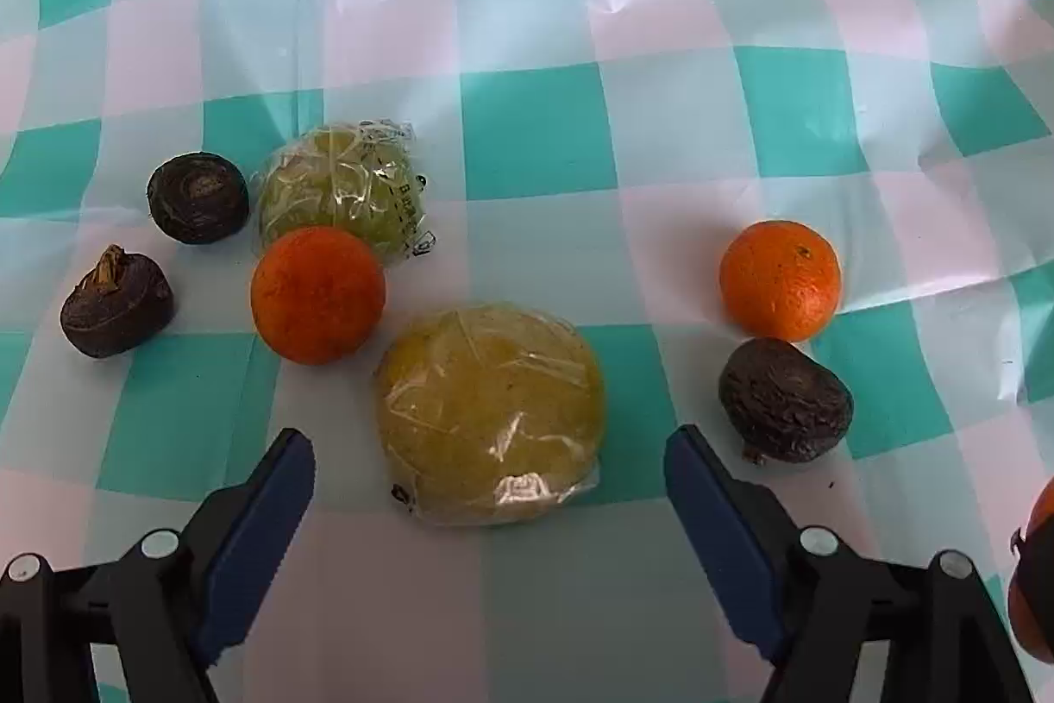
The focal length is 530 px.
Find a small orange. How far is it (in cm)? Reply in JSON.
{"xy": [317, 296], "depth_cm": 13.2}
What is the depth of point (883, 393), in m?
0.146
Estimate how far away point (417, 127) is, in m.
0.206
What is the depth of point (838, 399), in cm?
12.0
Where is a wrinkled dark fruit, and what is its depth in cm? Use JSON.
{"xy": [785, 399], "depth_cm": 12.1}
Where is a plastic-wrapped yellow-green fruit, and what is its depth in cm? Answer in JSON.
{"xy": [492, 427], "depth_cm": 11.4}
